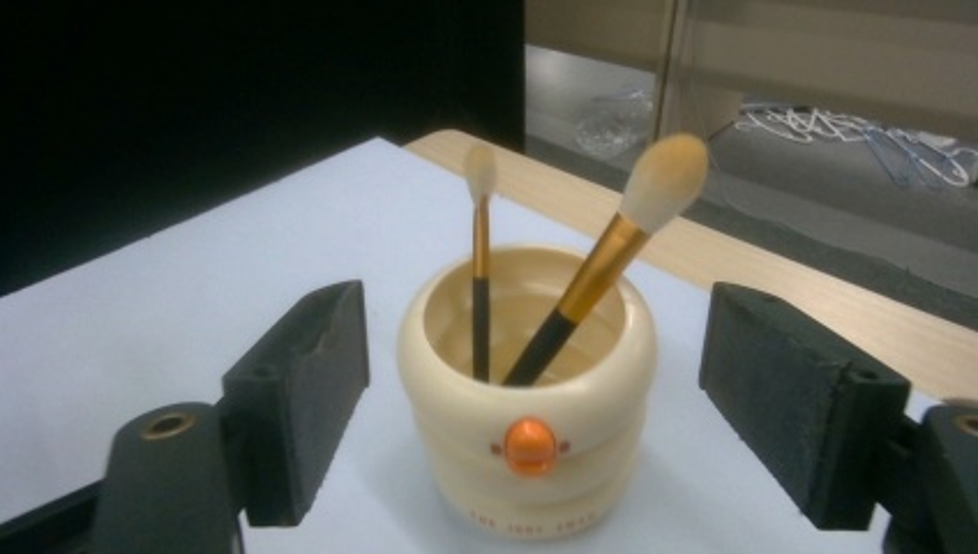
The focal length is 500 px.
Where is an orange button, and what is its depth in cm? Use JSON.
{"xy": [531, 446], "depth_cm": 16.0}
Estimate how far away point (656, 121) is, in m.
1.653
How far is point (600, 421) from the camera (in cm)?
16.7
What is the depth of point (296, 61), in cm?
57.9
